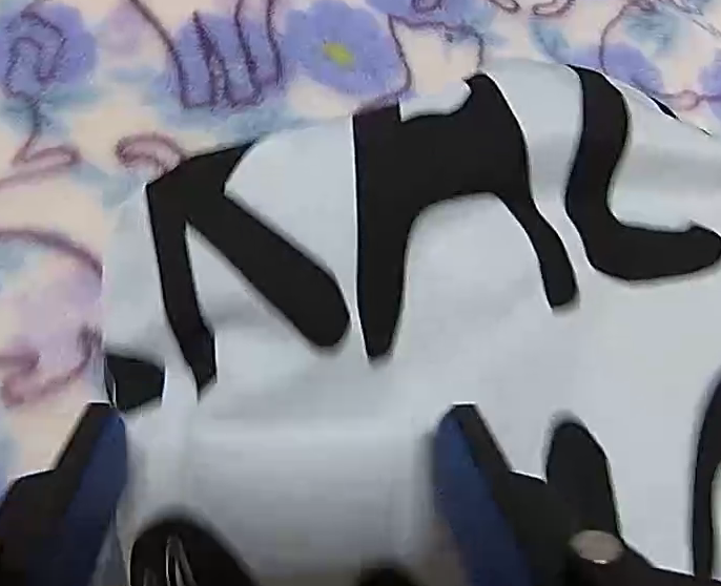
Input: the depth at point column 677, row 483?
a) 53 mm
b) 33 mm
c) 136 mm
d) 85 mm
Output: c)
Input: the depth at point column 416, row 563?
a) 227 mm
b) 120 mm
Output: b)
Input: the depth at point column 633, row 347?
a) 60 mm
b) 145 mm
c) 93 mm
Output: b)
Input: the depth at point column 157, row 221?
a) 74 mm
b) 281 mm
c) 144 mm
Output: c)
